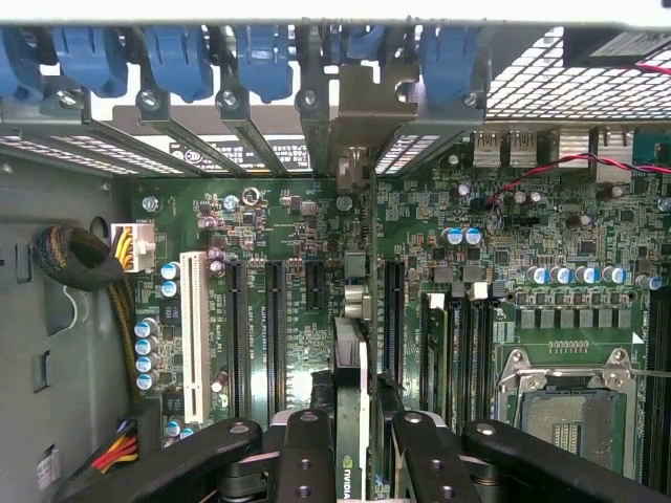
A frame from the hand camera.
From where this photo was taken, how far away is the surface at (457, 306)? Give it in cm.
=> 20.9
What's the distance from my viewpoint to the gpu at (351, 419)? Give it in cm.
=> 13.3
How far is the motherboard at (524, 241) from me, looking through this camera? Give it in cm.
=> 21.7
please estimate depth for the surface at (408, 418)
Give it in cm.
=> 10.6
